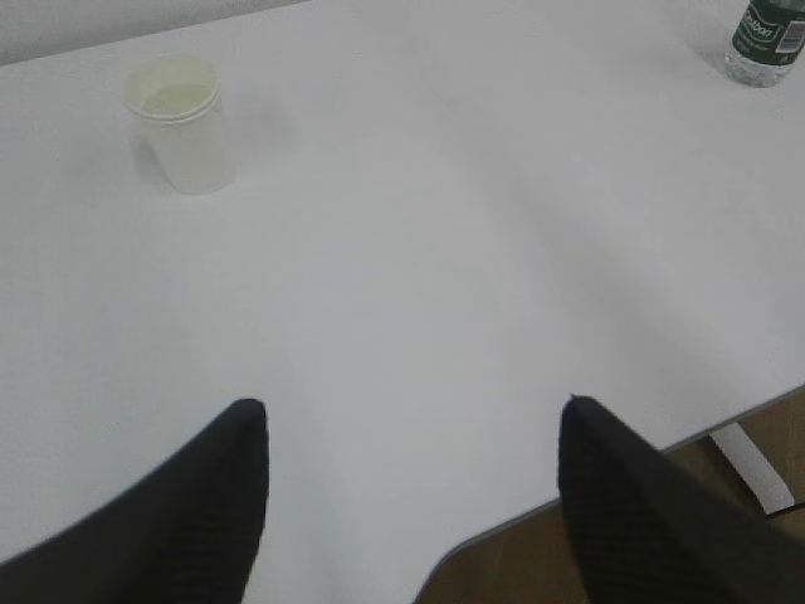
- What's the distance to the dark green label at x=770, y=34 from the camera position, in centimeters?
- The dark green label at x=770, y=34 is at a depth of 53.8 cm.
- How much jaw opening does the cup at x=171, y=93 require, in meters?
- Width-wise, the cup at x=171, y=93 comes in at 0.056 m.
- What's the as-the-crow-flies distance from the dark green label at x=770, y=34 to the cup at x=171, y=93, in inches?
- The estimated distance from the cup at x=171, y=93 to the dark green label at x=770, y=34 is 19.7 in.
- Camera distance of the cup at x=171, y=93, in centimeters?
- The camera is separated from the cup at x=171, y=93 by 46.7 cm.
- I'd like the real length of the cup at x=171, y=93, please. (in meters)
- At its longest, the cup at x=171, y=93 measures roughly 0.102 m.
